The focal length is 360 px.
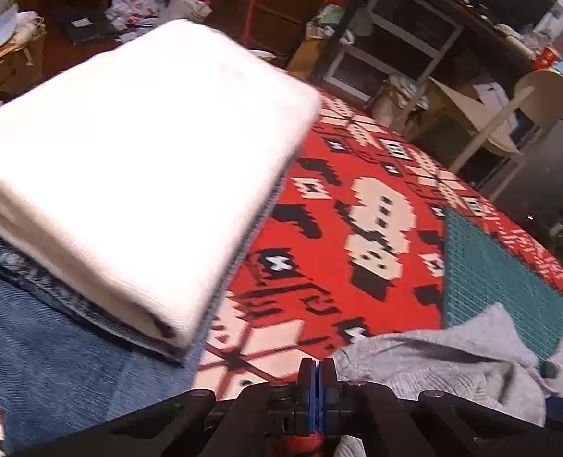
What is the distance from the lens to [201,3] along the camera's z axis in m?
1.450

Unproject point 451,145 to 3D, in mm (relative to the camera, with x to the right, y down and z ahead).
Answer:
(738, -393, 1446)

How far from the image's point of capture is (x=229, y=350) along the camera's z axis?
0.181m

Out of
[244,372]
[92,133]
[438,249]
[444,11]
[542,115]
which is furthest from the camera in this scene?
[444,11]

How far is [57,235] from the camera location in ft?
0.378

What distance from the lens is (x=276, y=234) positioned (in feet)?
0.812

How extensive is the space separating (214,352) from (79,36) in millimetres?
1747

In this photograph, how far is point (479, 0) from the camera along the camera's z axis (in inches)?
53.20

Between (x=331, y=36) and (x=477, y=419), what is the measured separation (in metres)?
1.550

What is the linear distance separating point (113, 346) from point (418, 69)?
1.873 meters

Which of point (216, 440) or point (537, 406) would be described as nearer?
point (216, 440)

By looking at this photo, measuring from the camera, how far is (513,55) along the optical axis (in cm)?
118.2

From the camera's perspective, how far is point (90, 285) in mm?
128

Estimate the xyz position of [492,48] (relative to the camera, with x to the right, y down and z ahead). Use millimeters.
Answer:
(949, -908, 1335)

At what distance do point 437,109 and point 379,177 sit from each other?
133.7 centimetres

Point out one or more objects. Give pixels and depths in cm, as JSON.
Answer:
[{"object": "folded white cloth", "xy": [127, 164], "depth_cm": 14.2}]

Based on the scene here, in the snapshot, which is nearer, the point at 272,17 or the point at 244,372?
the point at 244,372

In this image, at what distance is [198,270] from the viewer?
134 mm
